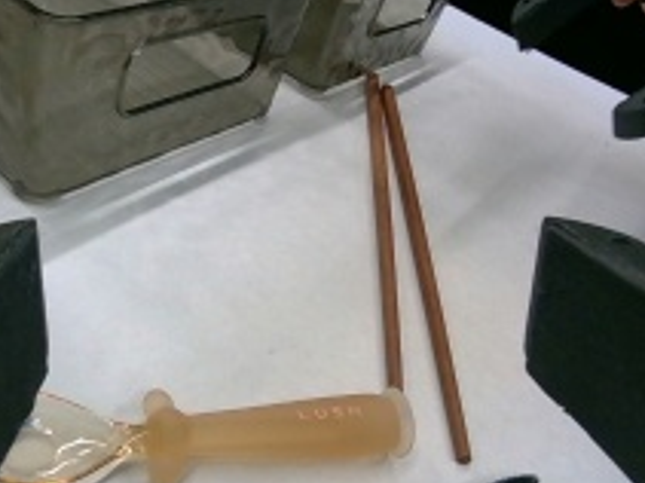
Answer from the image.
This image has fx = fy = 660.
- the spot at (x=460, y=19) minus the spot at (x=472, y=178) depth: 8.3 inches
- camera-to-spot at (x=29, y=362) distance: 3.3 inches
- Euclidean the spot at (x=29, y=362)–the spot at (x=576, y=325): 2.9 inches
- measured depth of the spot at (x=457, y=102): 17.4 inches
